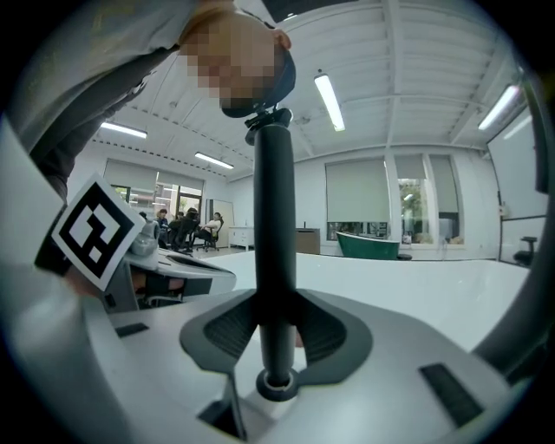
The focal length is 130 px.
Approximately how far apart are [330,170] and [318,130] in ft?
3.654

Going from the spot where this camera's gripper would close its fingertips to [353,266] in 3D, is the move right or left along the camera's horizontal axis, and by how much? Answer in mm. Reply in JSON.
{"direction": "right", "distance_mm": 419}

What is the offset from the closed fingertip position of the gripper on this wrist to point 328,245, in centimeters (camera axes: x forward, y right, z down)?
(304.9, 126.1, 54.1)

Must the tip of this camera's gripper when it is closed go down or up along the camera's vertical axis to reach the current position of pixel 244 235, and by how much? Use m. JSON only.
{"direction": "down", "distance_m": 0.358}

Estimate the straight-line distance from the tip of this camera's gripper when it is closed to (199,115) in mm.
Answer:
3113

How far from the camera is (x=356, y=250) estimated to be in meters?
2.157

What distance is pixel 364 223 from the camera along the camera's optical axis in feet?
9.150

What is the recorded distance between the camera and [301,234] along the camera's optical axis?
9.431 ft

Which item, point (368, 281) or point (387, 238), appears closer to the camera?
point (368, 281)

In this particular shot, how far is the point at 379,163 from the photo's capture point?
8.307 feet

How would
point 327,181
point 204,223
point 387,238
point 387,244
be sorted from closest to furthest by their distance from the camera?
point 387,244 → point 387,238 → point 327,181 → point 204,223

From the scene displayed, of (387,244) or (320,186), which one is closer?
(387,244)

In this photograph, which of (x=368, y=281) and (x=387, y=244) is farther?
(x=387, y=244)

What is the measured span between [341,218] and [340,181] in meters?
0.925

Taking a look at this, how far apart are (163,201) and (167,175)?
34.27 inches

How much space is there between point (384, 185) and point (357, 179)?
2.141 ft

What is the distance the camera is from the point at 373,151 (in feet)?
8.324

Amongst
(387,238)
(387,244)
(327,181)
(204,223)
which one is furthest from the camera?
(204,223)

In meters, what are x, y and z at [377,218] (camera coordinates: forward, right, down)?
(2.619, 2.303, -0.078)

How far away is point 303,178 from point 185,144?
3345mm

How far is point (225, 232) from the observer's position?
4.600 metres

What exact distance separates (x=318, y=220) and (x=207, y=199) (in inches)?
153.20

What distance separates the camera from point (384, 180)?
2.493 metres

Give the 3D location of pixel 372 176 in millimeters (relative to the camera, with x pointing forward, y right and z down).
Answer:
(2640, 2241, -1094)

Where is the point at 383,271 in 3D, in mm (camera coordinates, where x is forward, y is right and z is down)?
(538, 536, 253)

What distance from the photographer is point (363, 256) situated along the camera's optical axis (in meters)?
2.096

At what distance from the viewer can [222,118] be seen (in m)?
2.027
